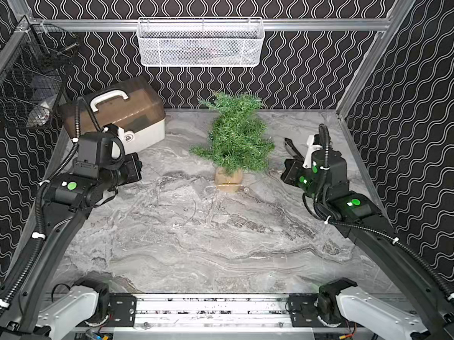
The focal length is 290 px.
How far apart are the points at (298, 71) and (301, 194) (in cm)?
47.7
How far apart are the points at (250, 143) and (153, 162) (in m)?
0.413
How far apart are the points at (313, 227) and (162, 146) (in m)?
0.592
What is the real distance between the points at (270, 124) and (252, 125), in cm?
37.5
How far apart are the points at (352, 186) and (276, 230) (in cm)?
33.3
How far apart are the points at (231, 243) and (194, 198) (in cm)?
19.0
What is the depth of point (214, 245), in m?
0.876
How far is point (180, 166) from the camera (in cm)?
105.7
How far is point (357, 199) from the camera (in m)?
0.565
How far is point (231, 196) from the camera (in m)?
0.974
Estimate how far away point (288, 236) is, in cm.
89.1
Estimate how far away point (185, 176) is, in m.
1.025
